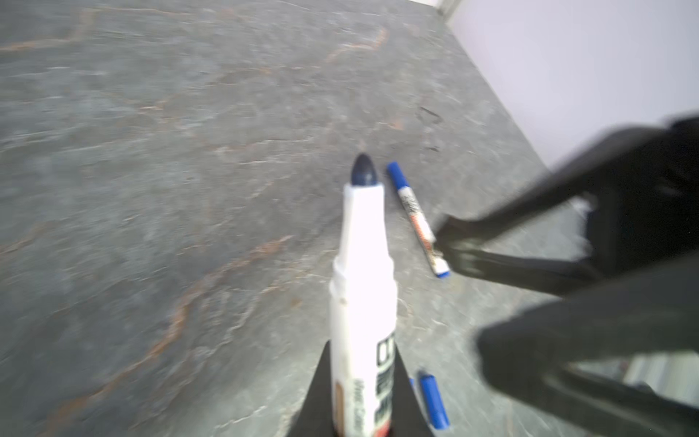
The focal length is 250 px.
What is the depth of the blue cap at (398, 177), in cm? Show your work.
Actual size: about 3.3 cm
Edges: (391, 162), (403, 187)
Size in the image = sqrt((403 - 391)^2 + (187 - 162)^2) = 28 px
Depth = focal length * actual size / size in the image = 250 * 3.3 / 28 = 29.5 cm
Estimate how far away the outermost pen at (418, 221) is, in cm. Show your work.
Actual size: about 13.7 cm
Edges: (391, 162), (444, 277)
Size in the image = sqrt((444 - 391)^2 + (277 - 162)^2) = 127 px
Depth = focal length * actual size / size in the image = 250 * 13.7 / 127 = 27.0 cm
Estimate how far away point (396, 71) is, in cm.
40.3
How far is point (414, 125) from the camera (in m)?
0.364
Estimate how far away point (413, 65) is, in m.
0.431
